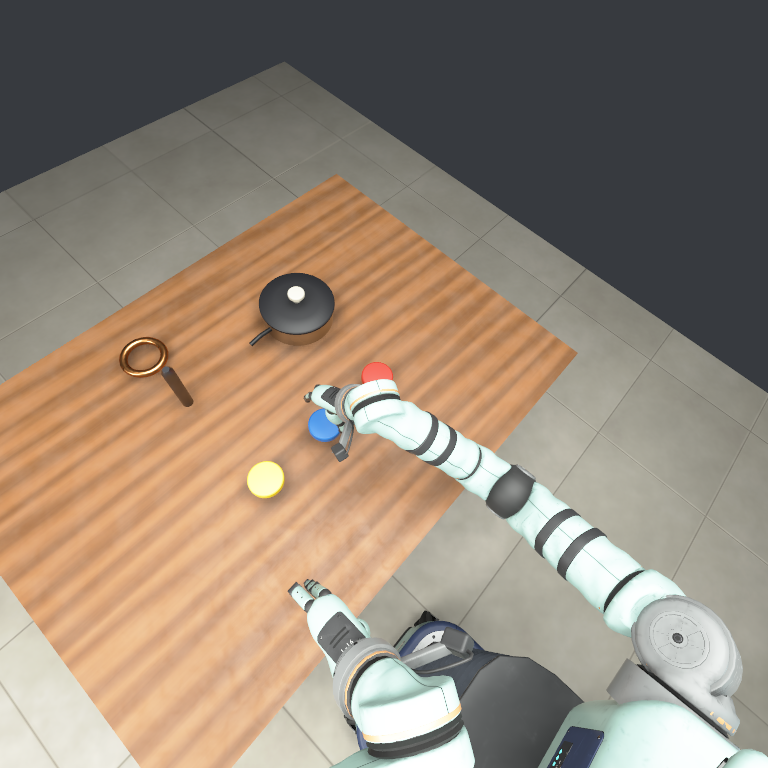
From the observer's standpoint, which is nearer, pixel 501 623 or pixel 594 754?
pixel 594 754

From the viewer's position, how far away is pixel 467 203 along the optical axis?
2446mm

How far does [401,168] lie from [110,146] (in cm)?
152.3

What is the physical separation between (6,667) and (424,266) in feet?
5.516

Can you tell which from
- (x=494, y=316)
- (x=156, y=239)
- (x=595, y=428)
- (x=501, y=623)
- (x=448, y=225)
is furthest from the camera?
(x=448, y=225)

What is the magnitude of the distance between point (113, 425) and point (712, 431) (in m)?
2.226

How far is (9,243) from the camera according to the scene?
202.9 centimetres

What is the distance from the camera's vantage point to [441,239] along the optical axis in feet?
7.572

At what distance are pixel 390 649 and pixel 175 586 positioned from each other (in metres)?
0.517

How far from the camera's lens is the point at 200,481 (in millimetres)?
851

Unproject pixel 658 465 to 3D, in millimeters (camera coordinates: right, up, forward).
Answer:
(1124, -334, 1867)

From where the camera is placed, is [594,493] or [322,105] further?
[322,105]

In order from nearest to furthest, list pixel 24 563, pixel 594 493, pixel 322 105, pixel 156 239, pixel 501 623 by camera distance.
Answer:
pixel 24 563
pixel 501 623
pixel 594 493
pixel 156 239
pixel 322 105

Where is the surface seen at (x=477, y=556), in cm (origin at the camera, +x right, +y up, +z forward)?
(33.5, -61.8, 163.2)

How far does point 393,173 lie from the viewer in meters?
2.492

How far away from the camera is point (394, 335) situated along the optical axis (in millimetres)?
1041

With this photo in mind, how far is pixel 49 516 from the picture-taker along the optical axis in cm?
79.8

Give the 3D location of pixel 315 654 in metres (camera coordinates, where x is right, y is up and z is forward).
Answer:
(-0.112, -0.443, 0.746)

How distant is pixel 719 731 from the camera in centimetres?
48.2

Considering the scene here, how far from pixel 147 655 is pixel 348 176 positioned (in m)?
2.320

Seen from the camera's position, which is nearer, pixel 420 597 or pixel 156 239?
pixel 420 597

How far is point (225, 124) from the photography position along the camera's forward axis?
8.303 feet

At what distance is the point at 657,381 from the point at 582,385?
0.364m
